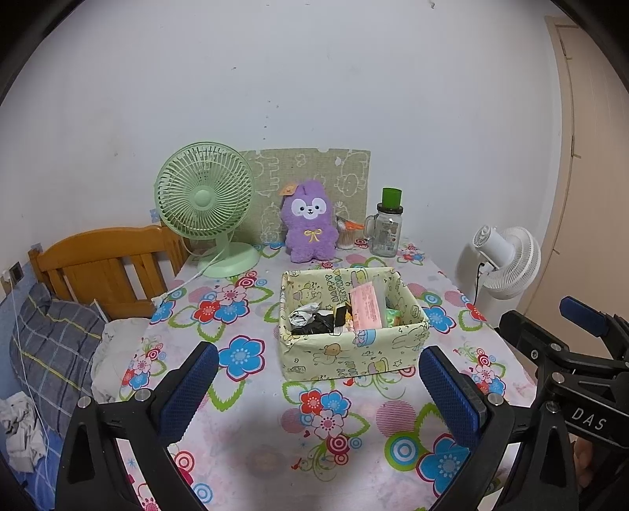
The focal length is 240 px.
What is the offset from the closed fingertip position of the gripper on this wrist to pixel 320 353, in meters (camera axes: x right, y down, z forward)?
(0.004, 0.061, 0.153)

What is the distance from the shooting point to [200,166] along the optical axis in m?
0.392

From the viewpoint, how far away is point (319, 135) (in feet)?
1.922

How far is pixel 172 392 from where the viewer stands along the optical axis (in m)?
0.069

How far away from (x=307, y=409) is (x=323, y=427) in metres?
0.034

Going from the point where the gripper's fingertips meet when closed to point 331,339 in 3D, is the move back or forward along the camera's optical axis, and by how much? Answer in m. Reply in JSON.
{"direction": "forward", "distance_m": 0.141}

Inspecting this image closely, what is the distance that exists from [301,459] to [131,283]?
0.845m

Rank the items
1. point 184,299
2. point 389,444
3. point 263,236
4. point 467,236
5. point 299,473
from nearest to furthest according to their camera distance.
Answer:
point 299,473 < point 389,444 < point 184,299 < point 263,236 < point 467,236

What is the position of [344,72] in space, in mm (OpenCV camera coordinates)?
(74, -557, 491)

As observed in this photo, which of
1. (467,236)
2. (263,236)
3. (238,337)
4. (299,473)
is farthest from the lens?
(467,236)

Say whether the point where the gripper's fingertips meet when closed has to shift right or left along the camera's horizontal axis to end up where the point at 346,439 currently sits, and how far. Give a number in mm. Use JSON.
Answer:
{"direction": "right", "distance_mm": 37}

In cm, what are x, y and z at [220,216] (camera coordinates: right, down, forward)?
(-19.8, -11.9, 45.6)

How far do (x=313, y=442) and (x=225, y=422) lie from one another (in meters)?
0.117

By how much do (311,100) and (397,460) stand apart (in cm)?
77.0

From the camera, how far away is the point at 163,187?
39.0 cm

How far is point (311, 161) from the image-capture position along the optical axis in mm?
623

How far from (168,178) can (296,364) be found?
41.5cm

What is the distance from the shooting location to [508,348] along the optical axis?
347mm

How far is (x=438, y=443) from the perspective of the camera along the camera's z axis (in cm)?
22.5

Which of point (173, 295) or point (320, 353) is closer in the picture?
point (320, 353)

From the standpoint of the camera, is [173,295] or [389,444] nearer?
[389,444]

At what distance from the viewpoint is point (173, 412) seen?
0.213 ft

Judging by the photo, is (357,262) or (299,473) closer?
(299,473)

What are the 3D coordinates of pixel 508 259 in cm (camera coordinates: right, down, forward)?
(67.1, -5.3, 65.1)

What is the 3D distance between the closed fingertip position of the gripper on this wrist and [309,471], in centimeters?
20.6

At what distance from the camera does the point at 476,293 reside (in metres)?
0.759
